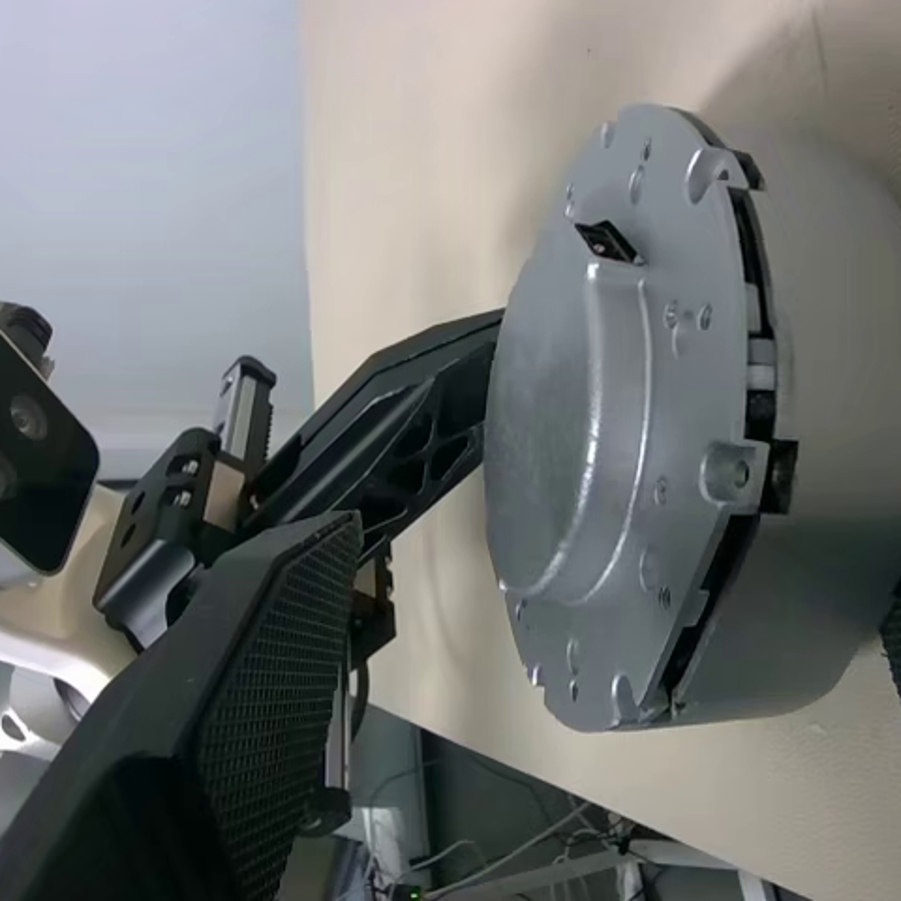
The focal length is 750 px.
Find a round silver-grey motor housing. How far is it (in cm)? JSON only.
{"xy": [717, 413], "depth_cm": 7.4}
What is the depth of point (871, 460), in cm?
7.5
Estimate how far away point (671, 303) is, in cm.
8.2
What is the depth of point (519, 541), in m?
0.106
